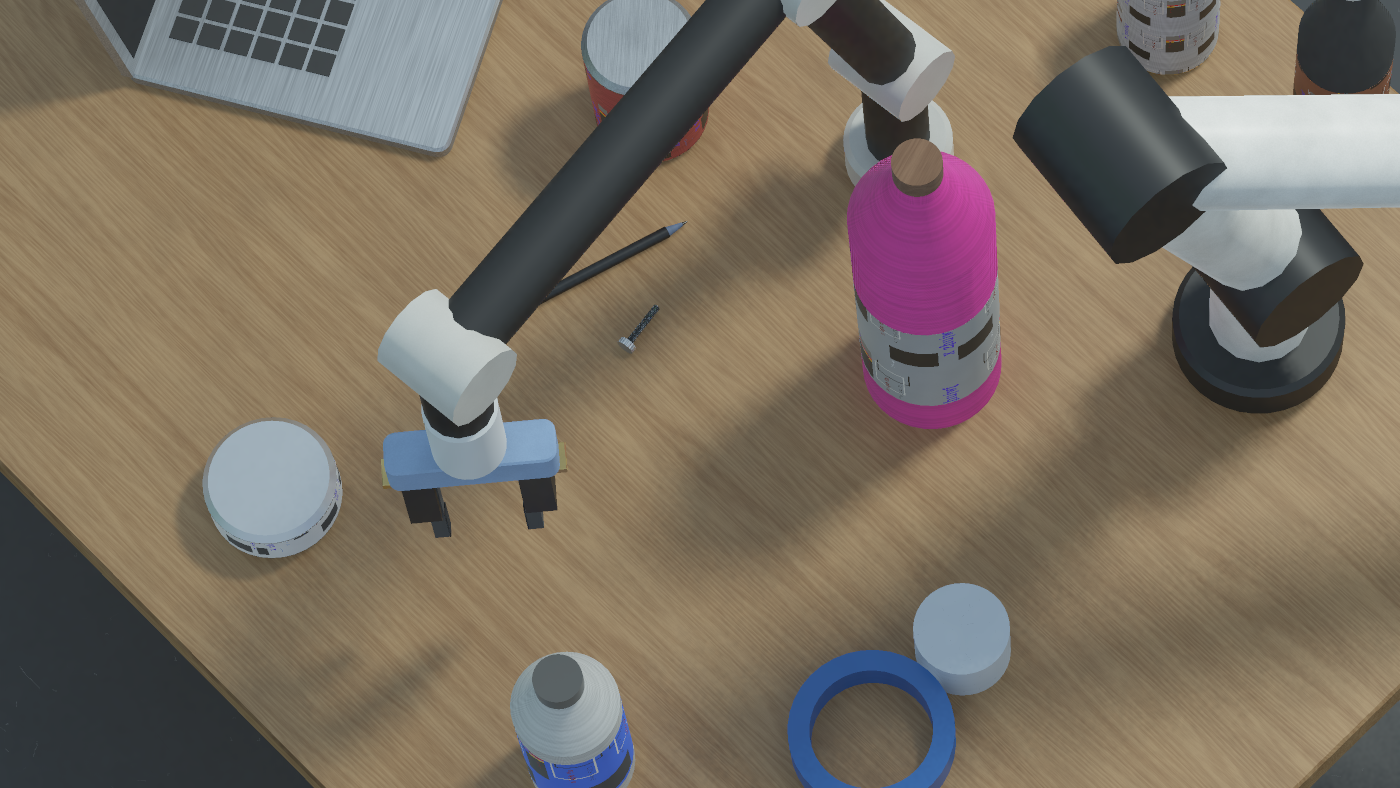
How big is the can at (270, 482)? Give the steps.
Real size: about 8.9 cm
Edge pixels: (245, 423), (300, 551)
Size in the image = sqrt((300 - 245)^2 + (551 - 423)^2) = 139 px
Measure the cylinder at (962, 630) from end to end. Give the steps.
Real size: about 6.8 cm
Edge pixels: (962, 583), (962, 694)
Size in the image = 694 - 583 = 111 px
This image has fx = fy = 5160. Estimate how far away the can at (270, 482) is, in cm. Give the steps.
Distance from the camera = focal length * real size / size in the image = 5160 * 8.9 / 139 = 330.4 cm
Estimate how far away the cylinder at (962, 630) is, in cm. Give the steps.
Distance from the camera = focal length * real size / size in the image = 5160 * 6.8 / 111 = 316.1 cm
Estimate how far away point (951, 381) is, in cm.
318.7
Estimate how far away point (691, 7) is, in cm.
337.8
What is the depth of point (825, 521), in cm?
323.8
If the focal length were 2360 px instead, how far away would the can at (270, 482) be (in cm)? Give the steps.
Distance from the camera = focal length * real size / size in the image = 2360 * 8.9 / 139 = 151.1 cm
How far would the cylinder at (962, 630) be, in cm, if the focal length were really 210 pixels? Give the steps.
Distance from the camera = focal length * real size / size in the image = 210 * 6.8 / 111 = 12.9 cm
